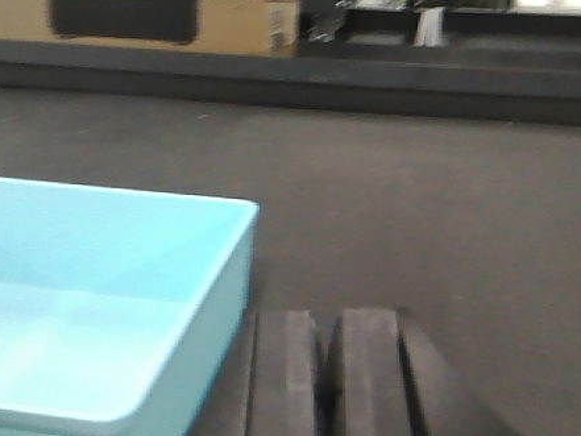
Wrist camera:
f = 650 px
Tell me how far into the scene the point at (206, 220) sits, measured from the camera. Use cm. It's about 52.6 centimetres away.
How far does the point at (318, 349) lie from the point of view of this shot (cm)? Somewhere near 10.5 centimetres.
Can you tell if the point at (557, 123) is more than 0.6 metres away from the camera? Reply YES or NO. YES
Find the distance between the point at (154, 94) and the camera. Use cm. About 105.2 centimetres from the camera.
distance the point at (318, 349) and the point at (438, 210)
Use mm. Looks like 618 millimetres.
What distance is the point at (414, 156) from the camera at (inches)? I'd say 32.7 inches.
